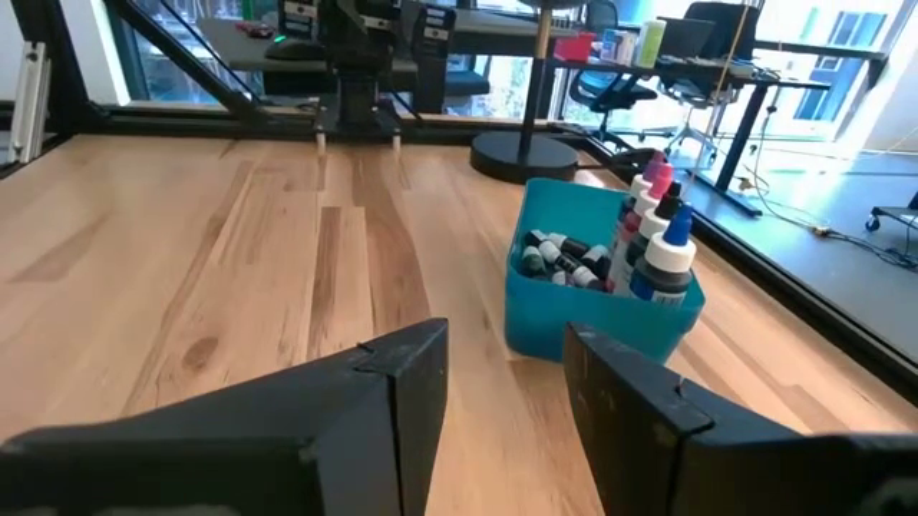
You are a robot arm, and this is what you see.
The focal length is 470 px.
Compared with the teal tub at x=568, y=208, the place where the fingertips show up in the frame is lower.
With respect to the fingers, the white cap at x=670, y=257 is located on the right.
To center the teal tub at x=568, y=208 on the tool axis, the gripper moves 0.085 meters to the right and 0.056 meters down.
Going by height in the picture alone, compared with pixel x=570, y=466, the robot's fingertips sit higher.
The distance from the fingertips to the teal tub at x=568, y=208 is 0.358 meters.
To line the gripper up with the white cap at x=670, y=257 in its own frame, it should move 0.110 meters to the right and 0.040 meters down.
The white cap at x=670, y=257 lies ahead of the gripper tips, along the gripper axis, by 0.165 meters.
